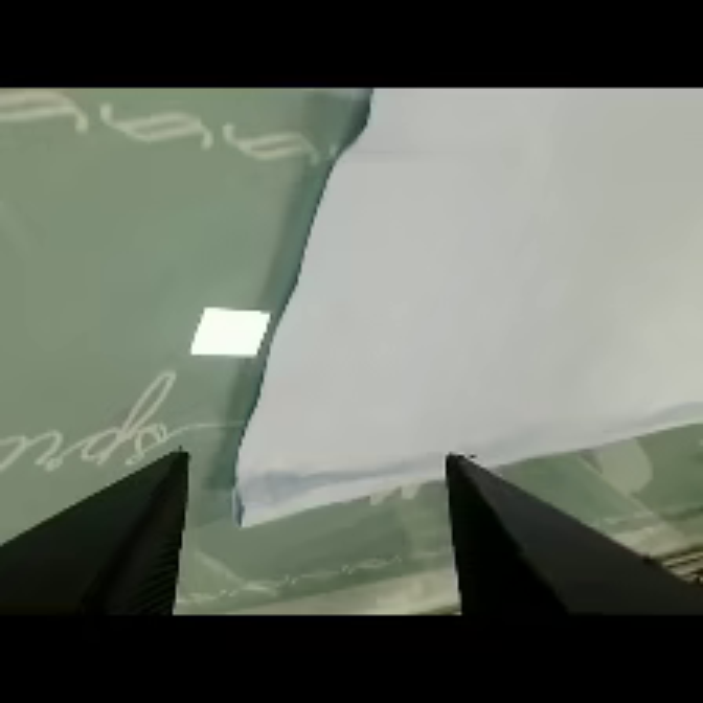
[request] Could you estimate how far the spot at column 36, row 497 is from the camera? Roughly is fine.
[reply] About 11 in from the camera.
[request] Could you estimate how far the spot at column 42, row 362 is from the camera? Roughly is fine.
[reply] About 10 in from the camera.
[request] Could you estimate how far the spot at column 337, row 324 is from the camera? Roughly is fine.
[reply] About 11 in from the camera.
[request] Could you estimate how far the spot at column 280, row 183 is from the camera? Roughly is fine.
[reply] About 10 in from the camera.
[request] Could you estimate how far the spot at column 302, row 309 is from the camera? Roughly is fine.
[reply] About 11 in from the camera.
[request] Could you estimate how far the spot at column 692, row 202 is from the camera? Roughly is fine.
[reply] About 14 in from the camera.
